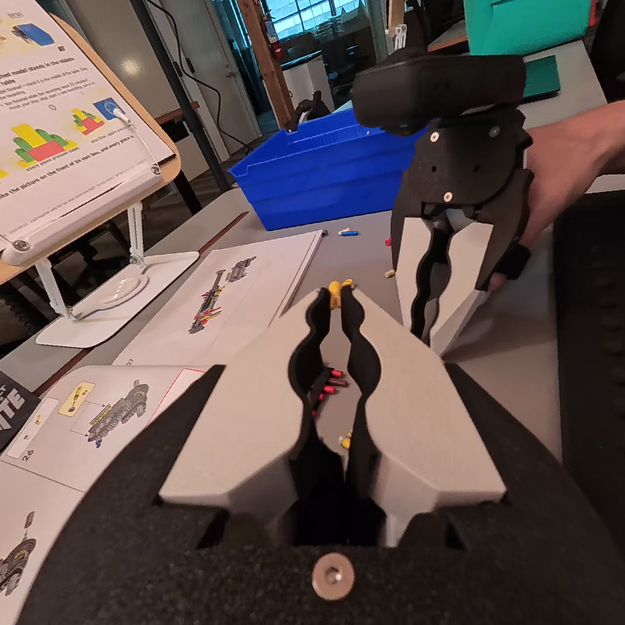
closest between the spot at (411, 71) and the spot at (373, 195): the spot at (411, 71)
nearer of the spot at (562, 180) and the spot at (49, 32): the spot at (562, 180)
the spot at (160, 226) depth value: 361.2 cm
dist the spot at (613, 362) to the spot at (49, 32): 68.1 cm
